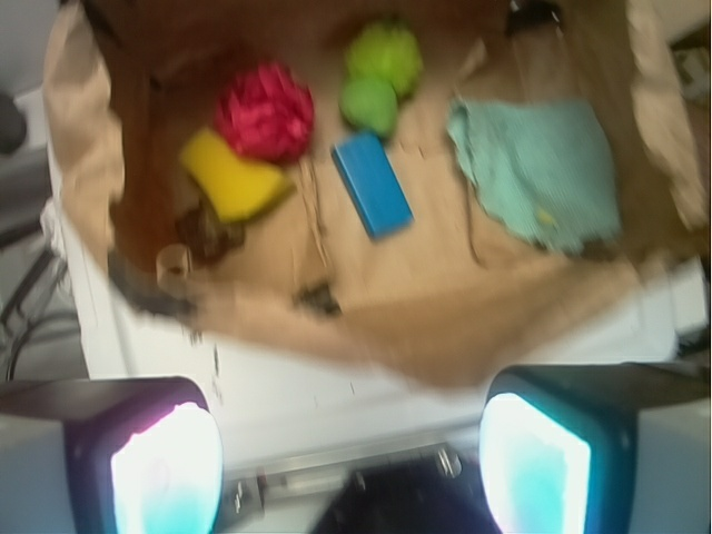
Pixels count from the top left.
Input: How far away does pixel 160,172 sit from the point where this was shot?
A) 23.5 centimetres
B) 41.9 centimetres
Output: A
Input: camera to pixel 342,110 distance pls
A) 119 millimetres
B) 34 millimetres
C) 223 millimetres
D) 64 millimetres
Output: C
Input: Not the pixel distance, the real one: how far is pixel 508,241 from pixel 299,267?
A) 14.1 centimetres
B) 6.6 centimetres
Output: A
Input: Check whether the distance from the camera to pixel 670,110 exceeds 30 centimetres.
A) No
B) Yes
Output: A
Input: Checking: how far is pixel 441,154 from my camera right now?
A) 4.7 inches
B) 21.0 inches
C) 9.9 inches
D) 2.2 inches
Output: C
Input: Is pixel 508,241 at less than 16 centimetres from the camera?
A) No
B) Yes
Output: A
